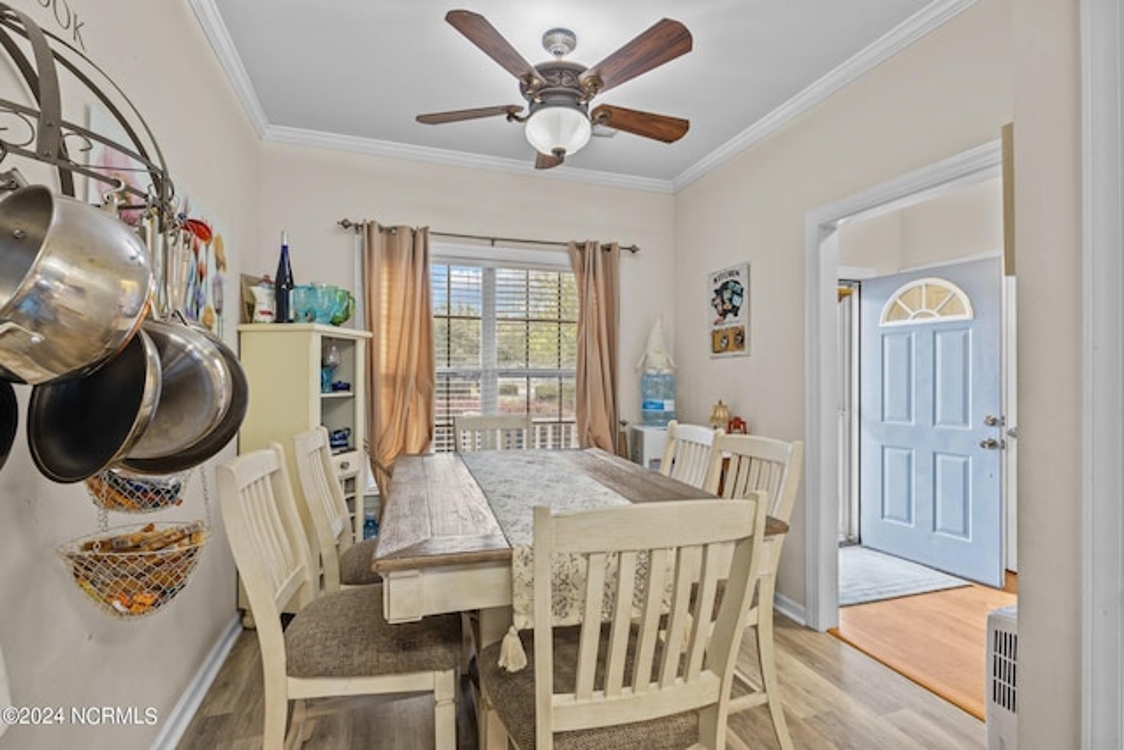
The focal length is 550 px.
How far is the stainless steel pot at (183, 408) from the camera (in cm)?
101.2
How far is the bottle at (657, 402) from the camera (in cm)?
395.1
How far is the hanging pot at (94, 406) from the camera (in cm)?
80.5
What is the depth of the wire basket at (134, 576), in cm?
97.3
